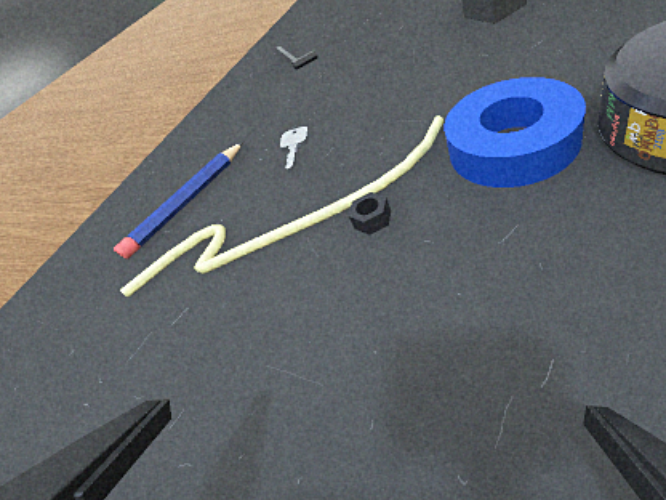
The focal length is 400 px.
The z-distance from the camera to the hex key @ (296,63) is 0.385 meters.
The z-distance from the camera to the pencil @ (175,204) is 0.288 meters.
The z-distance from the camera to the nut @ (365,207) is 0.214 meters.
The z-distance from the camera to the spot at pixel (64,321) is 0.259 meters.
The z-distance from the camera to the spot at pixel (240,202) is 0.273 meters.
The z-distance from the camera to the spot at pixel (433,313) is 0.161 meters.
